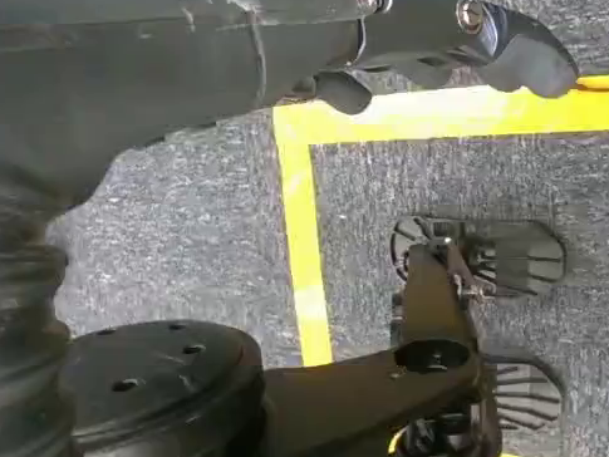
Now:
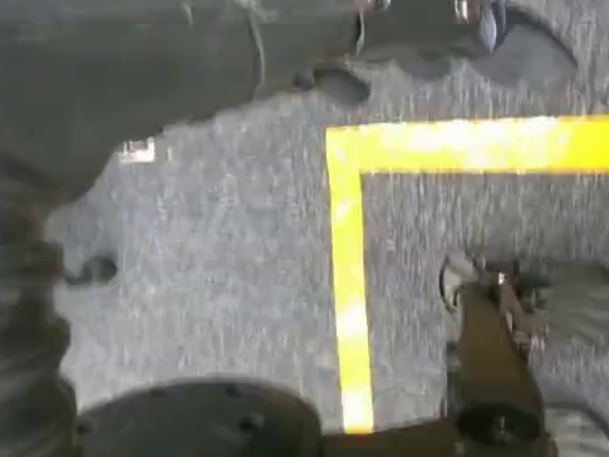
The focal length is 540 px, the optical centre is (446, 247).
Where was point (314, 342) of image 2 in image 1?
[274, 318]
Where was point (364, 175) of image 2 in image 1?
[313, 148]
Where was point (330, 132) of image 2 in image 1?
[277, 110]
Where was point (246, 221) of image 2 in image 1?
[199, 203]
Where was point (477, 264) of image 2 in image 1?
[425, 228]
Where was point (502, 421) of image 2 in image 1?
[438, 356]
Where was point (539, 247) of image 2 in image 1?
[483, 210]
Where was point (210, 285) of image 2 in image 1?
[166, 269]
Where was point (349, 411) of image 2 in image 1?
hidden
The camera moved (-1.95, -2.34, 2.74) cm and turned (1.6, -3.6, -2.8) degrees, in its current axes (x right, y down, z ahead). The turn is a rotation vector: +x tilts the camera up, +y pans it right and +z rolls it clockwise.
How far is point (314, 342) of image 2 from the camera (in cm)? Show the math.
Match in image 1: (274, 318)
Lens distortion: small
With the camera's turn undone = (274, 318) rotated by (-1.6, 3.6, 2.8) degrees = (307, 324)
Parallax in y = 324 - 342 = -18 px
Pixels from centre = 324 - 247 = 77 px
Depth = (focal length * move down - pixels from centre * move ahead) / parallax = (540 * (-2.34) - 77 * 2.74) / (-18) = (-1263.6 - 210.98) / (-18) = -1474.58 / (-18) = 81.9 cm
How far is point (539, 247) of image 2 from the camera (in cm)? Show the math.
Match in image 1: (483, 210)
Lens distortion: small
With the camera's turn undone = (483, 210) rotated by (-1.6, 3.6, 2.8) degrees = (519, 228)
Parallax in x = 519 - 539 = -20 px
Pixels from centre = 519 - 446 = 73 px
Depth = (focal length * move right - pixels from centre * move ahead) / parallax = (540 * (-1.95) - 73 * 2.74) / (-20) = (-1053 - 200.02) / (-20) = -1253.02 / (-20) = 62.7 cm
